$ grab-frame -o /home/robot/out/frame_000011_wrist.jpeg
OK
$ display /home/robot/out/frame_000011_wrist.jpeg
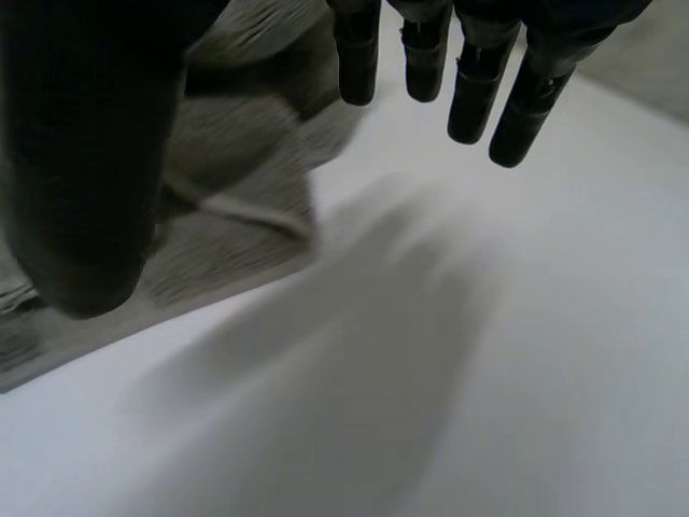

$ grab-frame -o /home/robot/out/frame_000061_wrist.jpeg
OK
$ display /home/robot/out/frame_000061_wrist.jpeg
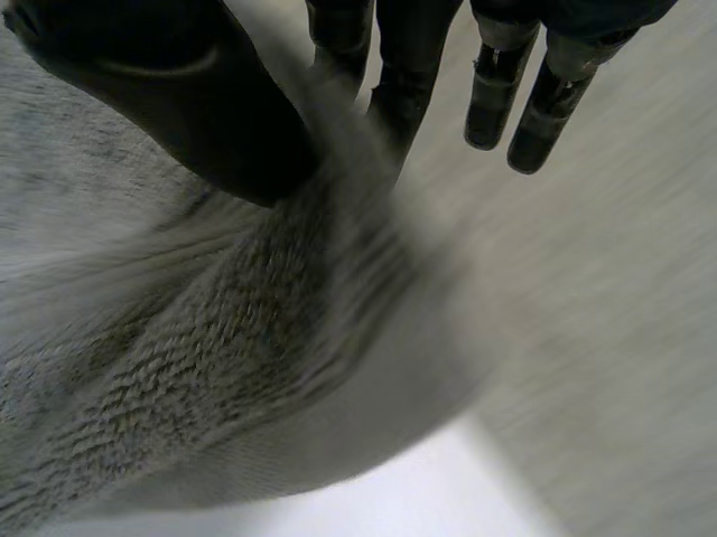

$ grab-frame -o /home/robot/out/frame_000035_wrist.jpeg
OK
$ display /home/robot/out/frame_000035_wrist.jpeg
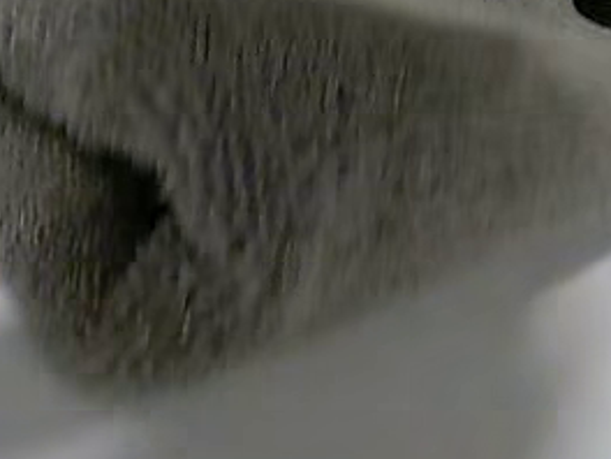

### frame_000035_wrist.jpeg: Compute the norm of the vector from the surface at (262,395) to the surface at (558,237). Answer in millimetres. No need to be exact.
roughly 123mm

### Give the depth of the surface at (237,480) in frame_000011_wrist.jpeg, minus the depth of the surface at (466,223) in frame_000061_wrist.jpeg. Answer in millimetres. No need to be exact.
-386mm

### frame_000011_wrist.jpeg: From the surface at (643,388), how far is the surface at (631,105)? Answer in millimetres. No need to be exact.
roughly 434mm

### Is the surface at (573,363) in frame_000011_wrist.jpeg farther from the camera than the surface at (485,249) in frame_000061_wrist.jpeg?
no

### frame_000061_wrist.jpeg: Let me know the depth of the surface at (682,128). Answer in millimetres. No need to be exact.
roughly 458mm

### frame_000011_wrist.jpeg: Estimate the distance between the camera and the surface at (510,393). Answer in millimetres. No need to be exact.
roughly 237mm

